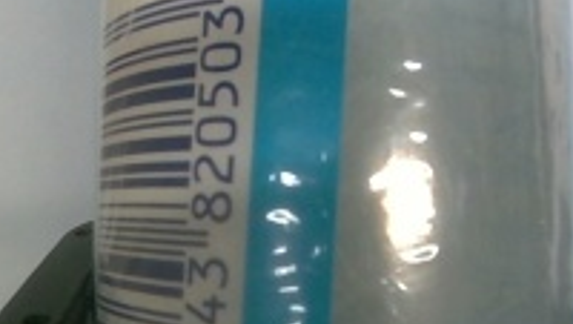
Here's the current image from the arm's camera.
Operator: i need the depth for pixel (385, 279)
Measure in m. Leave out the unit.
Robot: 0.062
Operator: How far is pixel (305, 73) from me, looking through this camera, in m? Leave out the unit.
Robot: 0.066
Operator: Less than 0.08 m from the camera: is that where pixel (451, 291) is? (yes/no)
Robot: yes
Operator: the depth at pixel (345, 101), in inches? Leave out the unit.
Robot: 2.6
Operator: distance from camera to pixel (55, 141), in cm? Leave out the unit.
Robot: 15.9
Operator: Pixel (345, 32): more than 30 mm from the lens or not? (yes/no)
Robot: yes
